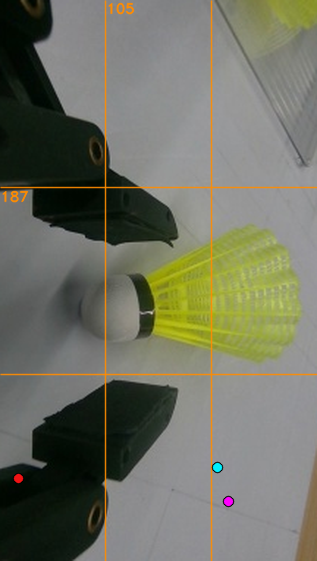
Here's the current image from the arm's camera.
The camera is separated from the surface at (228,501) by 7.2 inches.
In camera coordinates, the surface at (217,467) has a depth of 7.0 inches.
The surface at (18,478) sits 2.6 inches from the camera.
